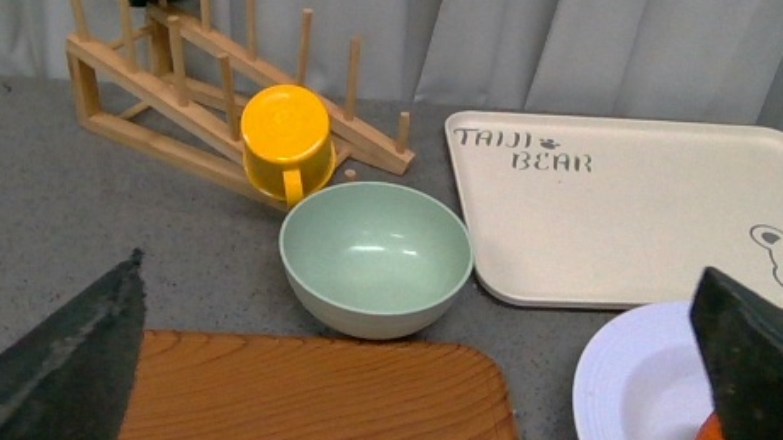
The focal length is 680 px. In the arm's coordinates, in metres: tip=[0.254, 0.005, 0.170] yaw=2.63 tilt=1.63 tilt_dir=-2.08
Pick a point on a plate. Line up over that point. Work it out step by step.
Plate: at (630, 410)
Spot straight below the gripper: below the image
Error right in the image ≈ 0.173 m
Error up in the image ≈ 0.220 m
Image right, in the arm's axes = (cos(yaw), sin(yaw)) = (cos(2.63), sin(2.63)) = (-0.872, 0.490)
Image up, in the arm's axes = (-sin(yaw), cos(yaw)) = (-0.490, -0.872)
Move = error right · image right + error up · image up = 0.173 · (-0.872, 0.490) + 0.220 · (-0.490, -0.872) = (-0.259, -0.107) m
Target = tip + move = (0.254, 0.005) + (-0.259, -0.107) = (-0.005, -0.102) m
Length of the move = √((-0.259)² + (-0.107)²) = 0.280 m
Lined up to begin with (within 0.02 m)? 0.280 ≥ 0.02, so no
